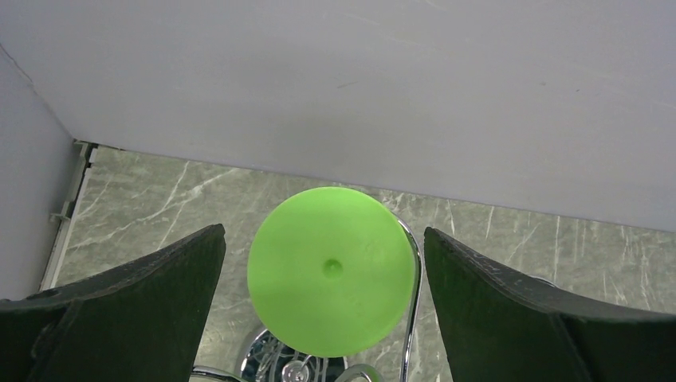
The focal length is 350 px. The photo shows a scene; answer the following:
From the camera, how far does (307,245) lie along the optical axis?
0.515 feet

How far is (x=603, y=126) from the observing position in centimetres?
38.5

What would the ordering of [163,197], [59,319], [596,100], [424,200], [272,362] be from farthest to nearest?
[424,200] > [163,197] > [272,362] > [596,100] > [59,319]

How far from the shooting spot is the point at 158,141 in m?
0.456

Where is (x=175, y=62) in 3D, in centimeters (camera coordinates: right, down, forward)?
(-15.3, -12.4, 32.3)

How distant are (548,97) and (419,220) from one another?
272mm

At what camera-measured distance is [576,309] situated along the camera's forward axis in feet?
0.212

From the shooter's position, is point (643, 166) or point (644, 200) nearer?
point (643, 166)

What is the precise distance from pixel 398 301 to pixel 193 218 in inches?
15.08

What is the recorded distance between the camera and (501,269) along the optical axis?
0.098 metres

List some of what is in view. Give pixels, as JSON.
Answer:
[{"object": "green wine glass", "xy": [331, 270]}, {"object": "silver rack", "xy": [410, 318]}]

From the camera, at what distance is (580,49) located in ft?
0.940

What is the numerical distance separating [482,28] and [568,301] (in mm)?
260

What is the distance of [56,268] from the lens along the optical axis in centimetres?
40.8

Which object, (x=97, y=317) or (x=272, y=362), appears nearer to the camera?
(x=97, y=317)

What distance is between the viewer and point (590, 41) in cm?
27.8

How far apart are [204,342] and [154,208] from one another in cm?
18.7

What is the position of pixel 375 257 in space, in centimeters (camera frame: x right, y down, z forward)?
(1.8, 3.0, 16.3)
